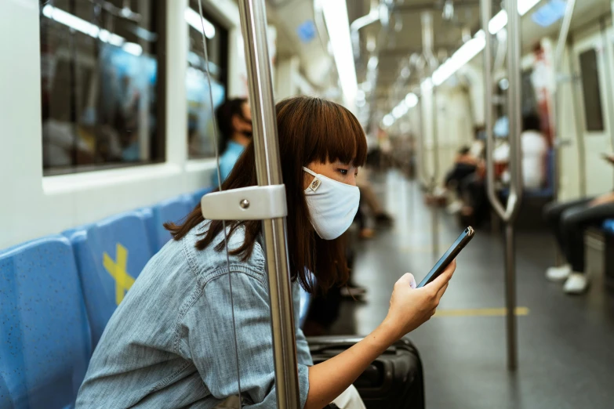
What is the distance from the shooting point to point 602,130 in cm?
538

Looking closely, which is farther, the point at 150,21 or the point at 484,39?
the point at 150,21

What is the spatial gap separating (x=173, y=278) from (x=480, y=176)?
7.96 metres

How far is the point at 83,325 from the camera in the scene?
1.75 meters

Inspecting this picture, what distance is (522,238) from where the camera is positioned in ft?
22.9

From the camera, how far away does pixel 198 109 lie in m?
4.42

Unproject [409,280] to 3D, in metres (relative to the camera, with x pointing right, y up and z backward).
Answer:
(0.20, -0.14, -1.16)

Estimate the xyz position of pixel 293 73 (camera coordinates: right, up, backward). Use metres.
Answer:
(-0.21, 2.10, -9.69)

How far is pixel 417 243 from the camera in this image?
22.7ft

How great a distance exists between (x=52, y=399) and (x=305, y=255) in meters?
0.86

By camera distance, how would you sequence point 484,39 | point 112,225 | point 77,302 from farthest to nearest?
1. point 484,39
2. point 112,225
3. point 77,302

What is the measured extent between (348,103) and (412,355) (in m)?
7.94

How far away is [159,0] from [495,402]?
3.02 meters

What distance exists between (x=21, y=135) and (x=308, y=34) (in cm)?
721

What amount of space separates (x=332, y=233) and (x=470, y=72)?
37.3 feet

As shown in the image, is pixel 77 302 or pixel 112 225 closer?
pixel 77 302

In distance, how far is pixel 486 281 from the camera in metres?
4.79

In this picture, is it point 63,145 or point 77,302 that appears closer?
point 77,302

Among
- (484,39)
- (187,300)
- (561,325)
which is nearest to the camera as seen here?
(187,300)

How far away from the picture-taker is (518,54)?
103 inches

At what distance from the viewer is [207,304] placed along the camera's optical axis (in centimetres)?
100

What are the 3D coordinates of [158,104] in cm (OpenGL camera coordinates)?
(-93, 63, -380)

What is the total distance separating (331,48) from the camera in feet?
22.9
